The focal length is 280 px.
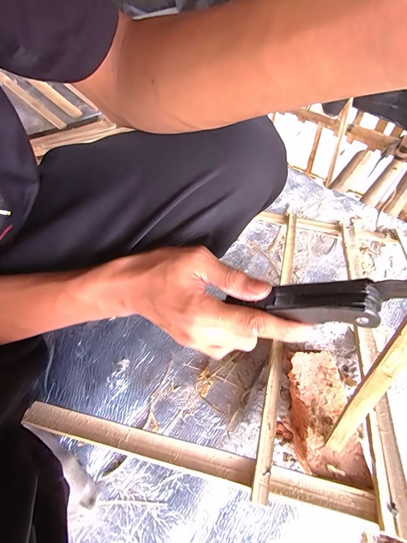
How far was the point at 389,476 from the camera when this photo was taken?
266 millimetres

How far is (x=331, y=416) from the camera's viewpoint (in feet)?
1.00

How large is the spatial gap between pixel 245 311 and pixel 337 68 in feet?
0.50

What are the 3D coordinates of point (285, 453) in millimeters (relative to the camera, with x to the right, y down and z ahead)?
(97, 215, 329)

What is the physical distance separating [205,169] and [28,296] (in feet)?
0.62

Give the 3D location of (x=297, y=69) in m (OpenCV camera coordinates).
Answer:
(0.046, -0.099, 0.136)

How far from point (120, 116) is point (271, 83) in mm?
162

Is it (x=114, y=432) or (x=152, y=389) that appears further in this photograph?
(x=152, y=389)

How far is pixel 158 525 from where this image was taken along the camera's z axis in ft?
1.20

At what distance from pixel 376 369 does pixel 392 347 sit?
0.086 feet

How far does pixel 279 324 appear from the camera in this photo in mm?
205

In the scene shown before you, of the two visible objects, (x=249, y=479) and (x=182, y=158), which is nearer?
(x=182, y=158)

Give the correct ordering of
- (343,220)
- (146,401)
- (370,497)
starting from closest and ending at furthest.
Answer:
1. (370,497)
2. (146,401)
3. (343,220)

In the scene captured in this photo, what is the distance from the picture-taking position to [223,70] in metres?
0.16

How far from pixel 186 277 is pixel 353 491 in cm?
26.0

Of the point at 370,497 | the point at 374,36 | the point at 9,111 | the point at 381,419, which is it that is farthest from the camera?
the point at 381,419

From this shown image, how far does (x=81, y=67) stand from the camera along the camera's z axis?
22.7 cm

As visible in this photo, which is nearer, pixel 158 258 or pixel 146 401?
pixel 158 258

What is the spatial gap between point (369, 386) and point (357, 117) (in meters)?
1.16

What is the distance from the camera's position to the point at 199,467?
285 mm

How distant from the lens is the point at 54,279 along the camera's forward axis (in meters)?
0.25

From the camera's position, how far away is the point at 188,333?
23.0 centimetres

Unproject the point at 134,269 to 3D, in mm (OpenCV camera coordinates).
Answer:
(-62, -1, 251)
